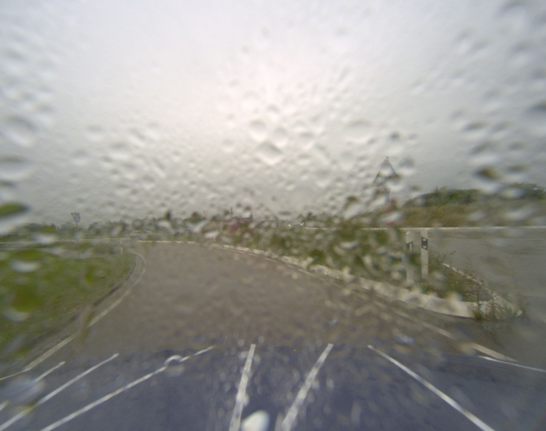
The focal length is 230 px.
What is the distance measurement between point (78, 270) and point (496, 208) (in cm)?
3234

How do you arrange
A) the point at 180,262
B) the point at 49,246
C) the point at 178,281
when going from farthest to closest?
the point at 49,246 → the point at 180,262 → the point at 178,281

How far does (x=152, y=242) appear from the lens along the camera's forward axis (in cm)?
2870

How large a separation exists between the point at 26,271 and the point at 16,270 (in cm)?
82

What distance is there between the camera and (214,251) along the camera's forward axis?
1528 cm

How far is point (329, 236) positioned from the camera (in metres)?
13.0

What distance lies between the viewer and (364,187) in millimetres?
6446

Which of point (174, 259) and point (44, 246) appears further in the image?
point (44, 246)

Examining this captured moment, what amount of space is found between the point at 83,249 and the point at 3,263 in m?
8.11

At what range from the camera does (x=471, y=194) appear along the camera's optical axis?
32382mm

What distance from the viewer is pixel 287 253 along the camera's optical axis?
32.3 ft

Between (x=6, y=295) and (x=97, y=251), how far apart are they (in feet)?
45.3

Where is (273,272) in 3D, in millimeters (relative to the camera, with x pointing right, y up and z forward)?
(-1, -2000, 7941)

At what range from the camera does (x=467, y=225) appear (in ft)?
63.7

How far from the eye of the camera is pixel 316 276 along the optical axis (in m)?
7.03

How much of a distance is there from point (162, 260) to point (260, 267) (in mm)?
6915

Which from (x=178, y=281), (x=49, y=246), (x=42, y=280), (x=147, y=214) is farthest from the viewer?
(x=147, y=214)

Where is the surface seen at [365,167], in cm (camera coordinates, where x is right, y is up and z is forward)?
(239, 122, 632)

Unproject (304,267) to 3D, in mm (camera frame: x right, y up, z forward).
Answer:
(1056, -1816, 7996)

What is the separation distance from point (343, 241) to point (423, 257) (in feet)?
21.5

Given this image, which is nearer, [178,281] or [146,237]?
[178,281]

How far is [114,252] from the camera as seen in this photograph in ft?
56.7

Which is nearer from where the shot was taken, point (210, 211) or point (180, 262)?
point (180, 262)
